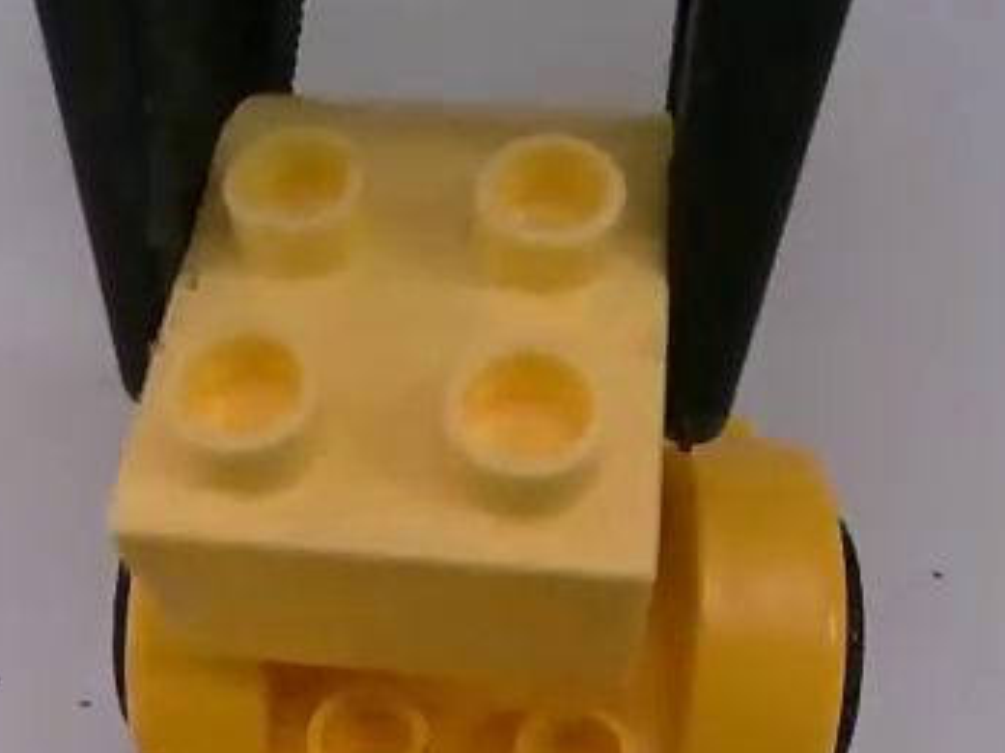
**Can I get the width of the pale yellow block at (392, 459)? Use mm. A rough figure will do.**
The true width of the pale yellow block at (392, 459) is 31 mm.

